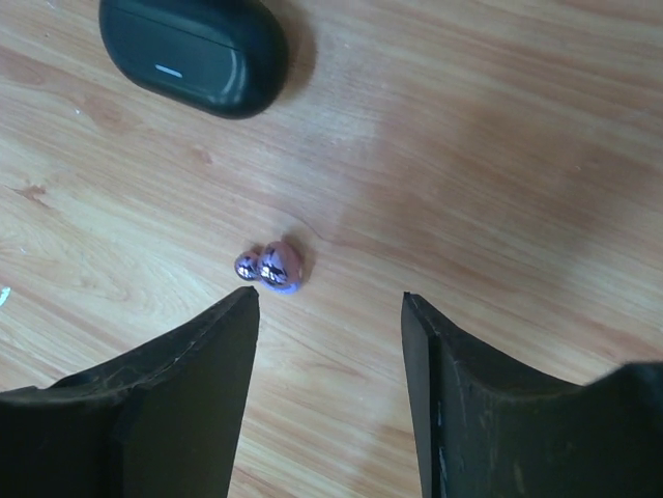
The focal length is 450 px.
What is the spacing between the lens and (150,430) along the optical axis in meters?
0.072

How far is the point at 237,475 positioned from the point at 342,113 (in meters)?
0.234

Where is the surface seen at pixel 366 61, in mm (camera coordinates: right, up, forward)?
(11, 60, 143)

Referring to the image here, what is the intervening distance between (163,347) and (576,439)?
8.1cm

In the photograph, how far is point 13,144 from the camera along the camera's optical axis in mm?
220

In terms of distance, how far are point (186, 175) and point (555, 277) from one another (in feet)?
0.490

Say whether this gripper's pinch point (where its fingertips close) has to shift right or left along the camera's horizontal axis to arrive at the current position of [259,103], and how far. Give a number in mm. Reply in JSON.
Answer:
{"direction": "left", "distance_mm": 22}

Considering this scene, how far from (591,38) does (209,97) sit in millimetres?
113

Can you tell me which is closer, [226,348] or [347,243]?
[226,348]

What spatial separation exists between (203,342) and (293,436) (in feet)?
0.534

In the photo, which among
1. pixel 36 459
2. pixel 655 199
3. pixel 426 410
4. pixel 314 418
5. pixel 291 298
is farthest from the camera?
pixel 314 418

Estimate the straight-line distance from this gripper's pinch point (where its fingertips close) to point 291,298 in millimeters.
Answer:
52

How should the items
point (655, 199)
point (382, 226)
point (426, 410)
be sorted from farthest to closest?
point (382, 226) → point (655, 199) → point (426, 410)

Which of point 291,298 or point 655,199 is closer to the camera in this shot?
point 655,199

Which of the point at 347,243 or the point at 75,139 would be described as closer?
the point at 347,243

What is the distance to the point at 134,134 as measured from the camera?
19.0cm

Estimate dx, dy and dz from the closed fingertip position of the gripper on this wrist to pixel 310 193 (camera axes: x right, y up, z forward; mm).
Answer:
(-7, 38, 22)

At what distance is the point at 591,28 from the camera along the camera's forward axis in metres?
0.117

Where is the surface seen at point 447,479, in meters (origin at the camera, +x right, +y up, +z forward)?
(0.023, -0.046, 0.088)

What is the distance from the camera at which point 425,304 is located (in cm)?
12.6

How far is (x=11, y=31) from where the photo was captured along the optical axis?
0.190 metres

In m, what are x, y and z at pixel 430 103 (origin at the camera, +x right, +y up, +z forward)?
(0.032, 0.047, 0.141)

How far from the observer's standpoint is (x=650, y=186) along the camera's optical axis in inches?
5.04

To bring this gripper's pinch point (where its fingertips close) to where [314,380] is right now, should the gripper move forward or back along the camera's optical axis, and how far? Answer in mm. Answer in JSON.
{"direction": "forward", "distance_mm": 67}

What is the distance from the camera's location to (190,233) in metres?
0.204

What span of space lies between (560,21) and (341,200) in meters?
0.089

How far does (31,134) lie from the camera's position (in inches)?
8.37
